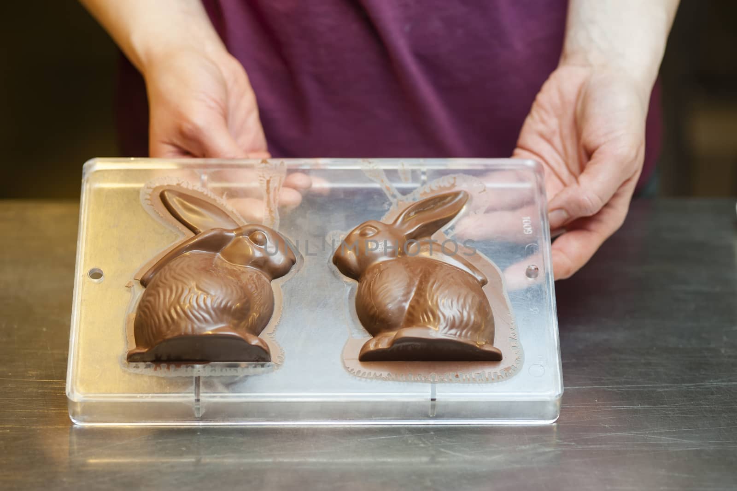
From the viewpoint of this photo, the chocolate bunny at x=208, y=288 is sixty-one centimetres away.
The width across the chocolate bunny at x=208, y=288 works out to nine centimetres.
